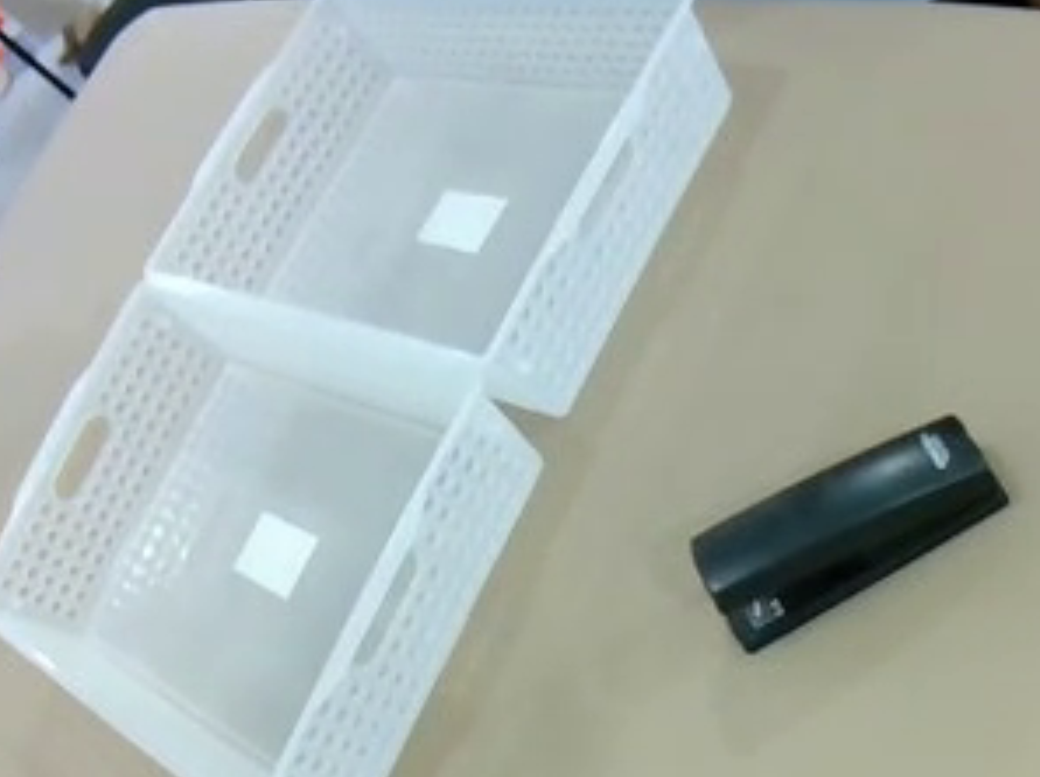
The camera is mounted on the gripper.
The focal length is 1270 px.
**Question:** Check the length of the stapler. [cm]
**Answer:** I'd say 11.2 cm.

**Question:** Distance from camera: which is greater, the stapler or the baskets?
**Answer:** The baskets lies farther out.

